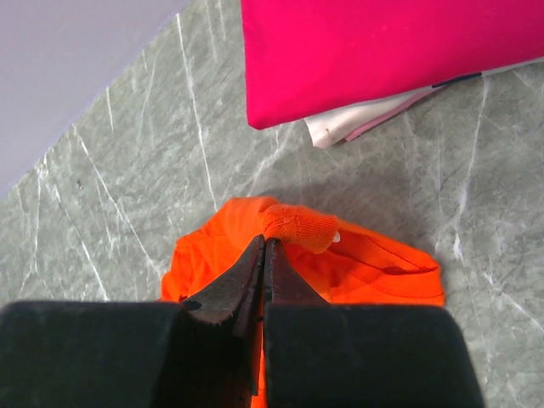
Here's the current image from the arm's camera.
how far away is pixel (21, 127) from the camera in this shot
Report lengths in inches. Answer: 18.6 inches
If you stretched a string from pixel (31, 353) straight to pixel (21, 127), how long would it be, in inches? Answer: 22.5 inches
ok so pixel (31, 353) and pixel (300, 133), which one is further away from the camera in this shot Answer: pixel (300, 133)
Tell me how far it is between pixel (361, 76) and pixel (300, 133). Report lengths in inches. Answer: 5.0 inches
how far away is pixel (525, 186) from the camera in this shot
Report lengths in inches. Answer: 10.1 inches
